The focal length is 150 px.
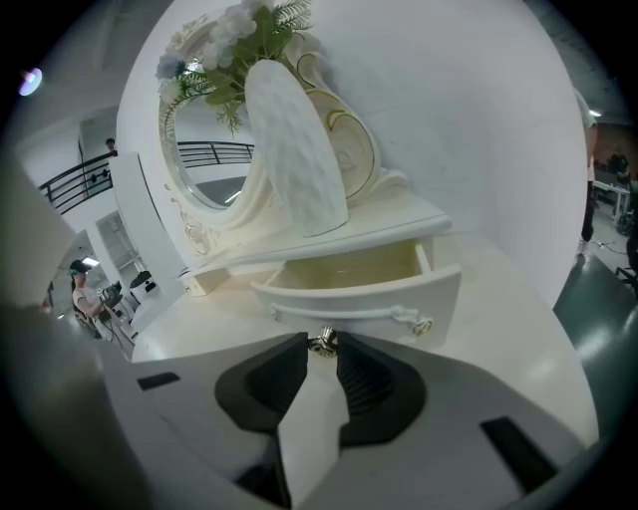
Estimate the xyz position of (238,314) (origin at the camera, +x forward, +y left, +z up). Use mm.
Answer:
(265, 163, -111)

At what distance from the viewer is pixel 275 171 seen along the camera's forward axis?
0.12 meters

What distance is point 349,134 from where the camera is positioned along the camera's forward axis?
17.9cm

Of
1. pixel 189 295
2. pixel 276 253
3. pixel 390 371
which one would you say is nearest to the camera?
pixel 390 371

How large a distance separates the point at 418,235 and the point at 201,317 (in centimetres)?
44.1

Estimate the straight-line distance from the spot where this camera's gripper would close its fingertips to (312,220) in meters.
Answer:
0.10

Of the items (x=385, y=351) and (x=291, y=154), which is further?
(x=291, y=154)

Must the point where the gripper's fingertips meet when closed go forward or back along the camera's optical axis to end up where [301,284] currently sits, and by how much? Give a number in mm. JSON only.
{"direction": "forward", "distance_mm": 80}

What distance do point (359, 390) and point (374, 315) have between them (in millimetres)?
49

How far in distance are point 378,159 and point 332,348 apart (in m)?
0.24

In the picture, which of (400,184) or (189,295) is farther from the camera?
(189,295)

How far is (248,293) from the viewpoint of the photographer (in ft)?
1.06

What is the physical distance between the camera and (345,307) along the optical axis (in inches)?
3.93

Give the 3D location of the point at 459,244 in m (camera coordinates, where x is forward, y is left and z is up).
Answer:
(0.204, -0.235, 0.023)

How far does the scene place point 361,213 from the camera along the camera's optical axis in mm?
175

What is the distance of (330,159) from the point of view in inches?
5.04

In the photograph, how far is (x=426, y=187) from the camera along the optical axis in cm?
20.2

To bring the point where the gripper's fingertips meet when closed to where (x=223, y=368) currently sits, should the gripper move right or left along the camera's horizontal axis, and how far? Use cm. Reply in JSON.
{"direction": "left", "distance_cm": 3.6}

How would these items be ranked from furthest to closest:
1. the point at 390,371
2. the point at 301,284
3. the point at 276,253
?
the point at 301,284 > the point at 276,253 > the point at 390,371

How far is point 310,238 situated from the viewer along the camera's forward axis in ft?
0.50

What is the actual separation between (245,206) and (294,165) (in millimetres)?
223

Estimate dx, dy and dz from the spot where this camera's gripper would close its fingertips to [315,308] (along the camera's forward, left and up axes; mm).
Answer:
(3, -2, 15)

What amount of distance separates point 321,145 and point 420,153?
0.17m

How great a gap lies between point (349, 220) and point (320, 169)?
63 mm

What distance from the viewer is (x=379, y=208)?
6.67 inches

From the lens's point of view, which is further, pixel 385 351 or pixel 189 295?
pixel 189 295

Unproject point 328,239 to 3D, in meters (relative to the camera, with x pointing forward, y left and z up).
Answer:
(0.131, -0.006, 0.016)
